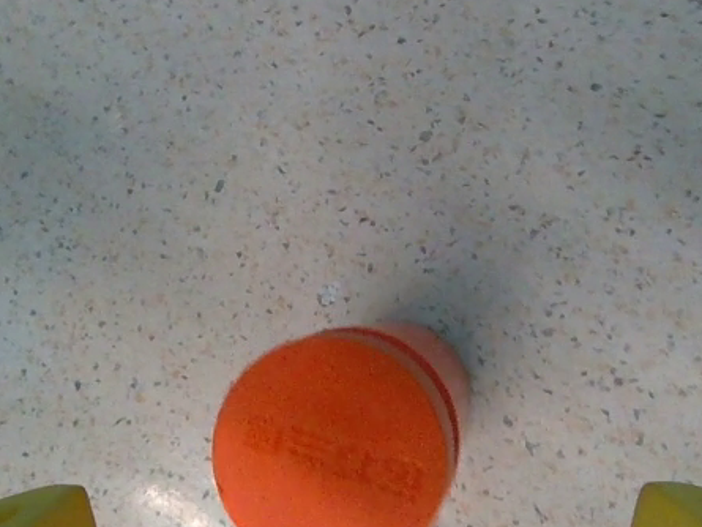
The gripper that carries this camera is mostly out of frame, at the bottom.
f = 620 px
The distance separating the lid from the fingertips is 3.3 centimeters.
